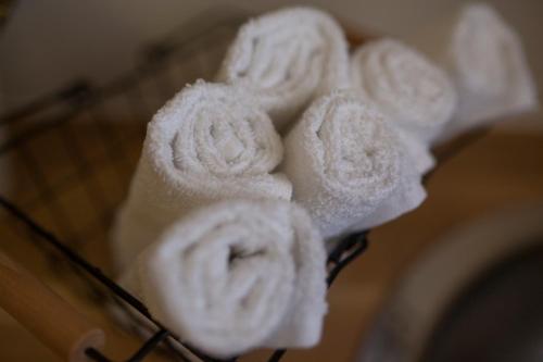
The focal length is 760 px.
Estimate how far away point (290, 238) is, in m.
0.332
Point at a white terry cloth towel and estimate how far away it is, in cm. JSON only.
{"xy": [236, 278], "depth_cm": 31.8}
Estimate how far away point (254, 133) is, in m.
0.382
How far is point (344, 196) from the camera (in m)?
0.362
